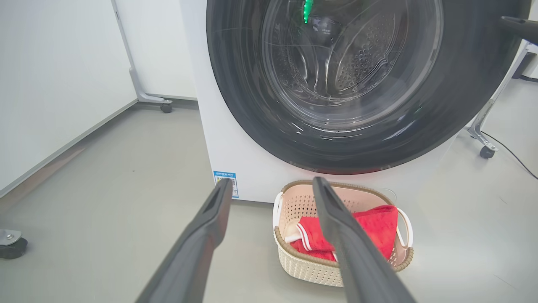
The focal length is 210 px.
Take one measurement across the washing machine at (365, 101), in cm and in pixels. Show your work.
Physical size ≈ 49.2 cm
Opposite edges: (198, 101), (486, 101)
Apparent size = 486 − 198 = 288 px
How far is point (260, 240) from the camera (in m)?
0.521
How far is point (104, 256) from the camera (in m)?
0.474
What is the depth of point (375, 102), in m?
0.409
